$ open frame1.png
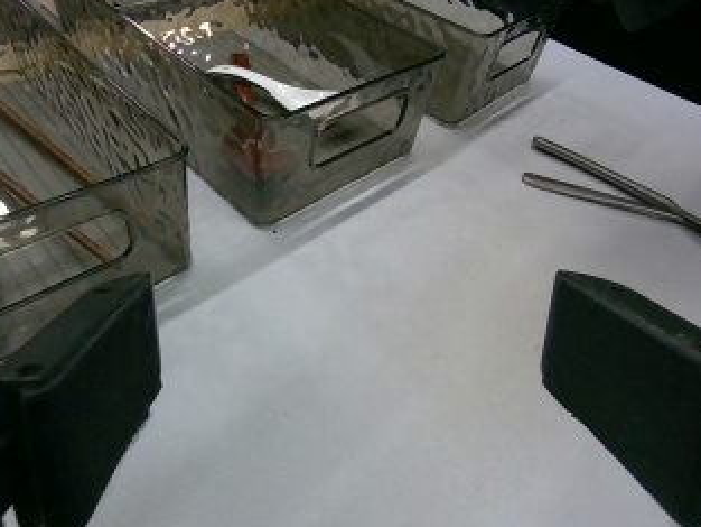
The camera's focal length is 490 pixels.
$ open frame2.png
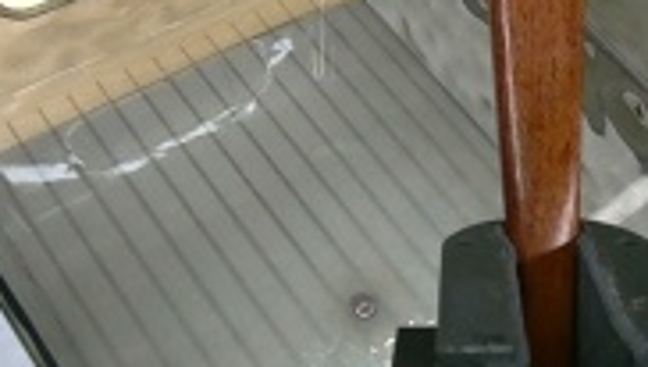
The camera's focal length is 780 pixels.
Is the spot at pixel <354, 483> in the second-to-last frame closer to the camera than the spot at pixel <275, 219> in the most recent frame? Yes.
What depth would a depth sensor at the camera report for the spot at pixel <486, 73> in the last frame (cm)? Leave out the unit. 27.2
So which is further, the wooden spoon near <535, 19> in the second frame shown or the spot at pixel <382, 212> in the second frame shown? spot at pixel <382, 212> in the second frame shown
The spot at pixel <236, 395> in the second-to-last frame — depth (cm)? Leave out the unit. 21.8
